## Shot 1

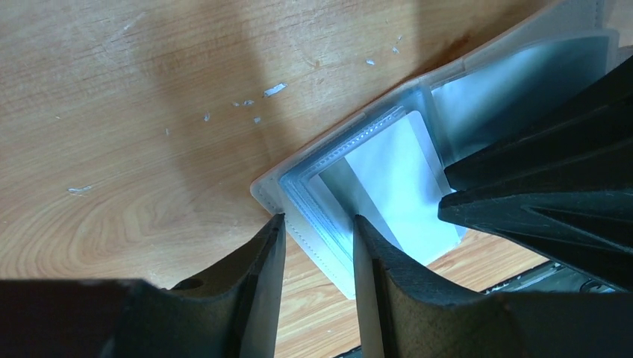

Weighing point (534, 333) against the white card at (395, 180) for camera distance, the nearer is point (534, 333).
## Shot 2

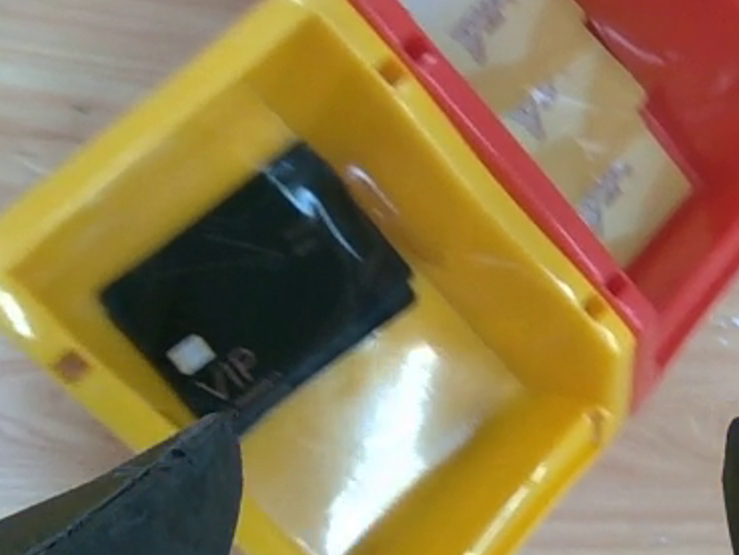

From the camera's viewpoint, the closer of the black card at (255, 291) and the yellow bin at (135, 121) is the yellow bin.
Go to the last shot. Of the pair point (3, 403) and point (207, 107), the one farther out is point (3, 403).
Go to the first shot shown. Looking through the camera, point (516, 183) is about 0.117 meters away.
